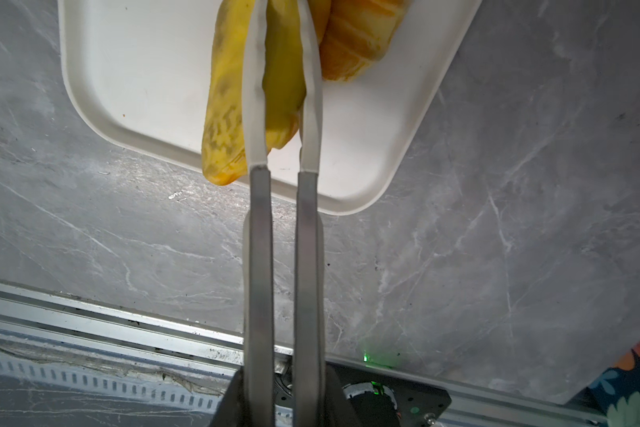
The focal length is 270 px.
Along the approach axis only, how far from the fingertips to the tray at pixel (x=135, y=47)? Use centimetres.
13.4

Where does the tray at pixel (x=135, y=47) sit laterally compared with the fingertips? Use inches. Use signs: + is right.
-3.5

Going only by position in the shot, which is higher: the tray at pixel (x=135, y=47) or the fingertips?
the tray at pixel (x=135, y=47)

